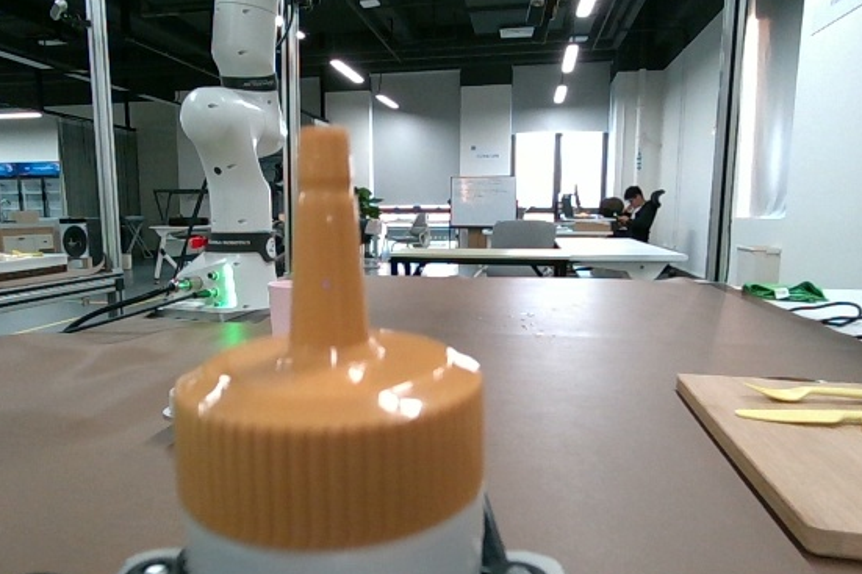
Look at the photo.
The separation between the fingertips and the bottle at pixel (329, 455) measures 85 millimeters.
